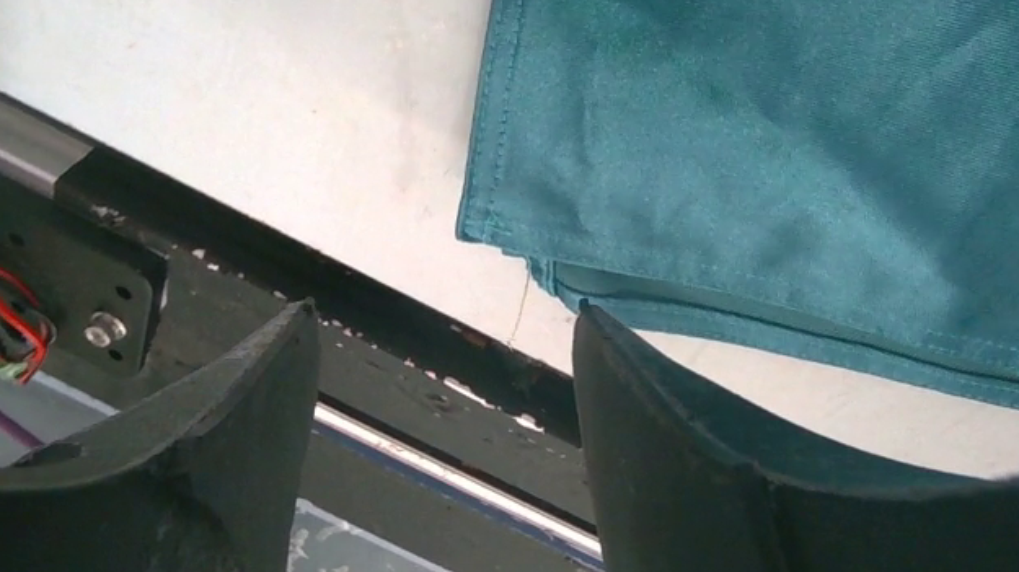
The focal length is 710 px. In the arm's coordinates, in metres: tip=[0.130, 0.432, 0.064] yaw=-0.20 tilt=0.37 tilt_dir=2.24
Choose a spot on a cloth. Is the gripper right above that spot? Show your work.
Cloth: at (804, 155)
Spot straight below the gripper: (495, 201)
Error right in the picture ≈ 0.070 m
Error up in the picture ≈ 0.023 m
Picture right, in the arm's axes = (cos(yaw), sin(yaw)) = (cos(-0.20), sin(-0.20)) = (0.980, -0.199)
Picture up, in the arm's axes = (-sin(yaw), cos(yaw)) = (0.199, 0.980)
Move = error right × picture right + error up × picture up = 0.070 × (0.980, -0.199) + 0.023 × (0.199, 0.980) = (0.073, 0.009) m
Target = tip + move = (0.130, 0.432) + (0.073, 0.009) = (0.203, 0.441) m
Length of the move = √(0.073² + 0.009²) = 0.074 m
Lined up (within 0.02 m)? 0.074 ≥ 0.02, so no
